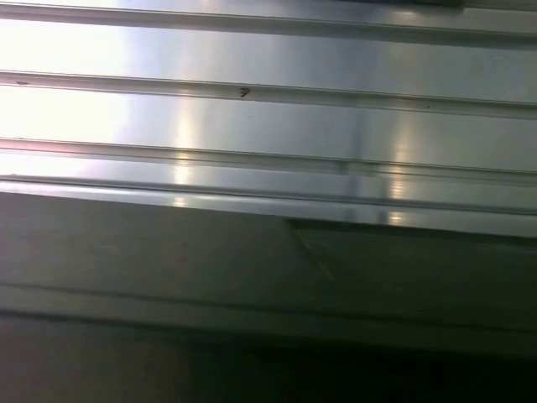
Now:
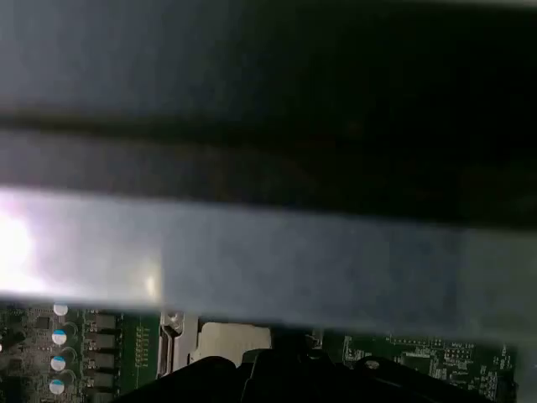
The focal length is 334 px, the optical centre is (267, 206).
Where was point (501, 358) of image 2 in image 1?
out of view
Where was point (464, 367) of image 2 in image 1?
out of view
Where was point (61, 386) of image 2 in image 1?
out of view
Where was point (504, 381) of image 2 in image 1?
out of view
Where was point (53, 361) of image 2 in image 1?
out of view
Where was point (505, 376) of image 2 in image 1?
out of view
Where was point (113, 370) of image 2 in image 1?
out of view
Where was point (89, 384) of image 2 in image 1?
out of view
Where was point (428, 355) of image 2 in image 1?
out of view
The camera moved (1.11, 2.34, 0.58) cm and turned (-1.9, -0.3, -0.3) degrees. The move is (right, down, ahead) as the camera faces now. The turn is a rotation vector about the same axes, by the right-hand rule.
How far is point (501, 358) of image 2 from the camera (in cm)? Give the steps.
Same point in image 1: out of view, so can't triangulate
Estimated depth: about 17.3 cm
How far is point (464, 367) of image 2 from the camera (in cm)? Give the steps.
Same point in image 1: out of view, so can't triangulate
Estimated depth: about 17.4 cm
